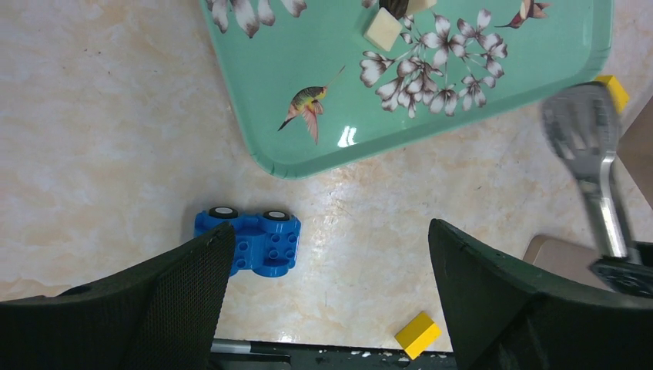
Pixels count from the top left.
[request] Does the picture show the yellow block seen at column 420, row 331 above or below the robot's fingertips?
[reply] Below.
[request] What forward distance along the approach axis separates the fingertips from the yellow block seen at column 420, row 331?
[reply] 4.4 cm.
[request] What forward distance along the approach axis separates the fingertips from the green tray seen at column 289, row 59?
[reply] 19.0 cm.
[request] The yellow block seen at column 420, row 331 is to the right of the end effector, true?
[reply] Yep.
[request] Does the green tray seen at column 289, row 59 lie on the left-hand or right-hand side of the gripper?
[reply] Left.
